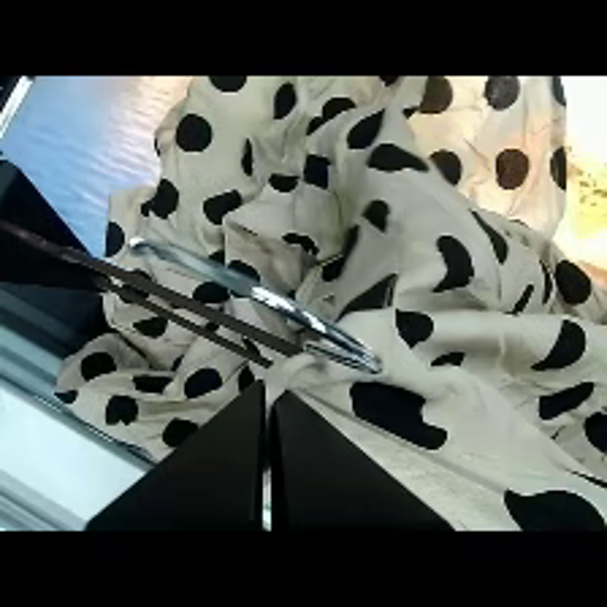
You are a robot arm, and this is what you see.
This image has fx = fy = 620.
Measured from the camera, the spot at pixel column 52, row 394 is 51 cm away.
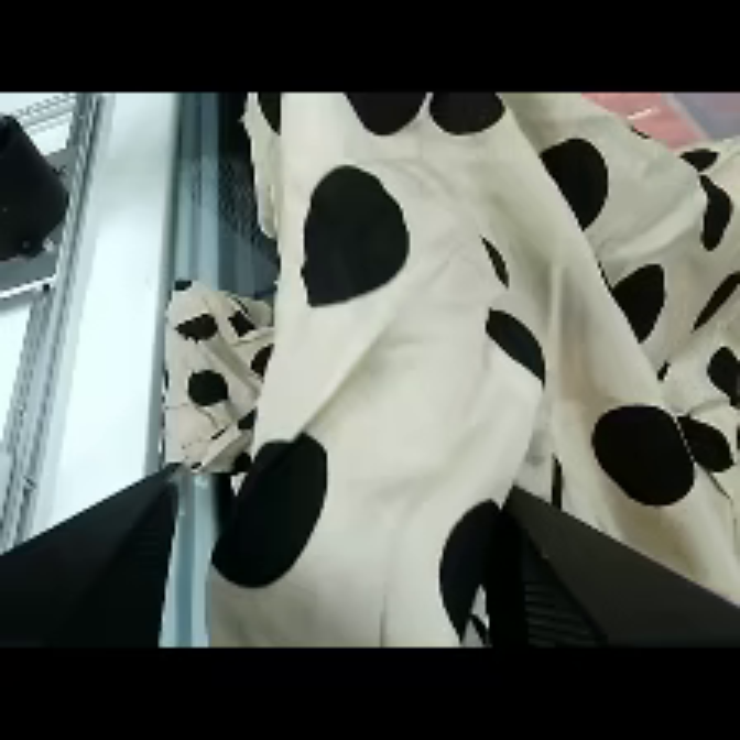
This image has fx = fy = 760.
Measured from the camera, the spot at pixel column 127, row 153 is 68 cm away.
